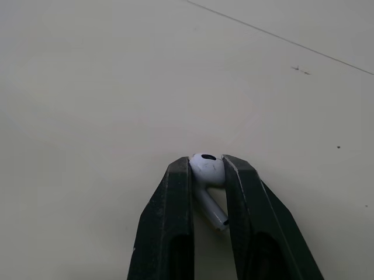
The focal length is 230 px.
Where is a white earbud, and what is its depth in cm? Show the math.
Position in the image: (208, 172)
Opposite edges: (205, 154), (217, 229)
Apparent size = sqrt((217 - 205)^2 + (229 - 154)^2) = 76 px
True size ≈ 3.0 cm
Depth = focal length * true size / apparent size = 230 * 3.0 / 76 = 9.1 cm
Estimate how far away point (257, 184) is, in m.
0.071
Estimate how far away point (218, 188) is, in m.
0.094
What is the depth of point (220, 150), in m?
0.104
